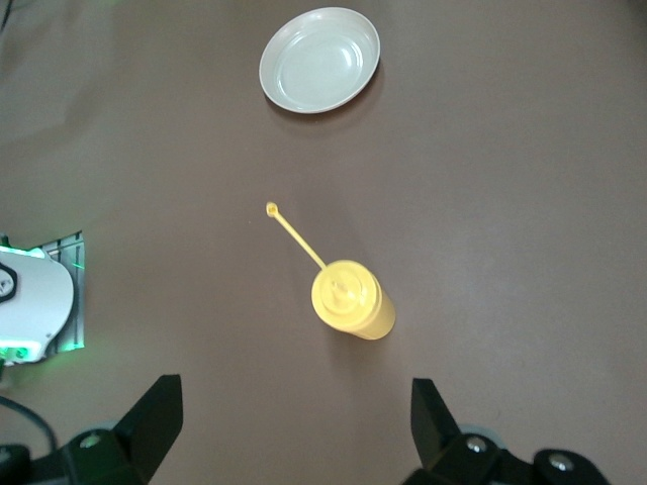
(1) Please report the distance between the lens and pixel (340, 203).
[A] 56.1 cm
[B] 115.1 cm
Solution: [A]
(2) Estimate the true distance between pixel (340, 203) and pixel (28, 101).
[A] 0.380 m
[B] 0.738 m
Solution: [B]
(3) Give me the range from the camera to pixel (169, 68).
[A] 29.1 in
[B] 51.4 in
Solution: [A]
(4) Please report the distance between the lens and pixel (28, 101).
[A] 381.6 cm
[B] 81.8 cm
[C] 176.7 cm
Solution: [B]
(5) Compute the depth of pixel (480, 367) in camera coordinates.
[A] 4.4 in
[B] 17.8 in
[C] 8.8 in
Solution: [B]
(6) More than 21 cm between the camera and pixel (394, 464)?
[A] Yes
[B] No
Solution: [A]
